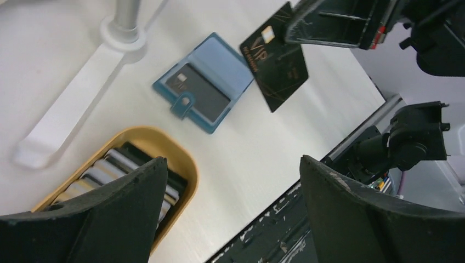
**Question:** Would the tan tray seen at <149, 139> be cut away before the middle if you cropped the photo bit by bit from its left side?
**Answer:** Yes.

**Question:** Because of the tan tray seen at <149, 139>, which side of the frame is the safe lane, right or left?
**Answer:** Right.

